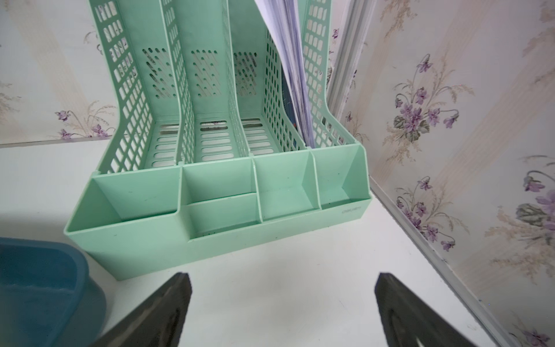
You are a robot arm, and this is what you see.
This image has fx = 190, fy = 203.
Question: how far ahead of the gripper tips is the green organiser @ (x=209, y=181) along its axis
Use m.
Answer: 0.148 m.

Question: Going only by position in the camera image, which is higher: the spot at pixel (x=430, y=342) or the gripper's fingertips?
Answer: The gripper's fingertips.

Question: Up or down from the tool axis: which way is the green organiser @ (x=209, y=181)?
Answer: Down.

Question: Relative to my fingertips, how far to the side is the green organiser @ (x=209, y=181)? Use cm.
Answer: Left: 8.7 cm.

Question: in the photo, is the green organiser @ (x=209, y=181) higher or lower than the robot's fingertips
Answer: Higher.

